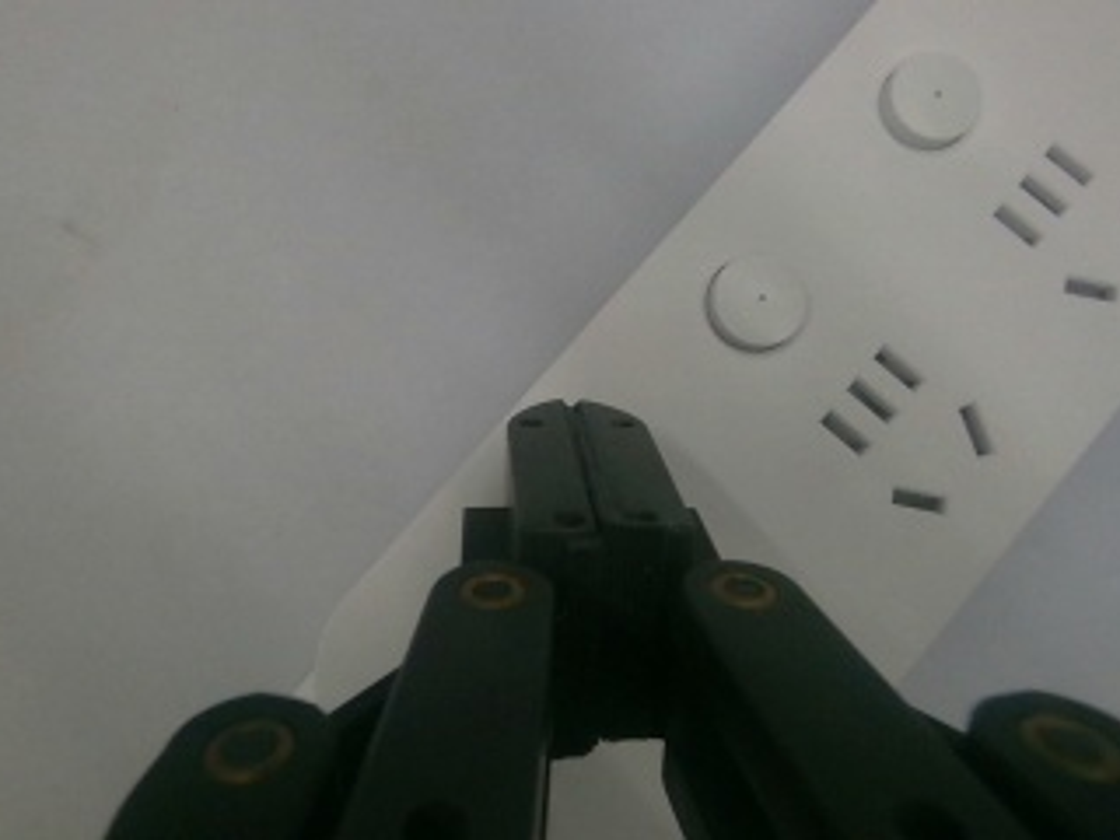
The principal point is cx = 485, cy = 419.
With the camera at the origin and axes x right, y down, z forward, what are the coordinates of the round button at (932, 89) in centimeters?
=> (6.7, -4.9, 11.3)
Estimate where the power strip is relative to the camera in 3D, returning x, y, z in centimeters with axes x right, y down, z forward.
=> (5.7, -1.1, 11.0)
